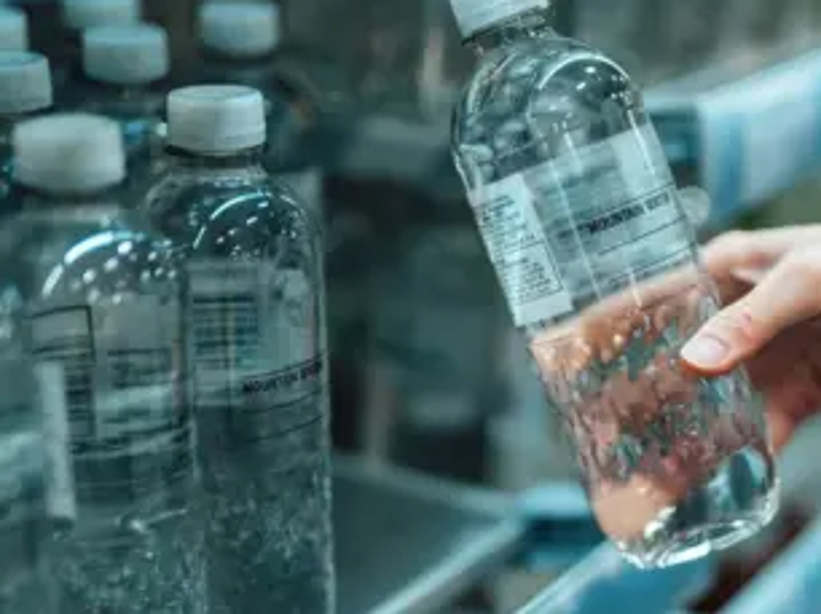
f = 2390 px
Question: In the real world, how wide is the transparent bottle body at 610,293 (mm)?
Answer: 66 millimeters

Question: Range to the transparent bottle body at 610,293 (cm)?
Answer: 79.6 centimeters

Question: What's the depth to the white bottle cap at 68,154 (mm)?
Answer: 693 millimeters

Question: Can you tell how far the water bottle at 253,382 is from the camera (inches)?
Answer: 30.9 inches

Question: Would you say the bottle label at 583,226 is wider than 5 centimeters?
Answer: yes

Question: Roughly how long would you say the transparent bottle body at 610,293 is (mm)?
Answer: 197 millimeters

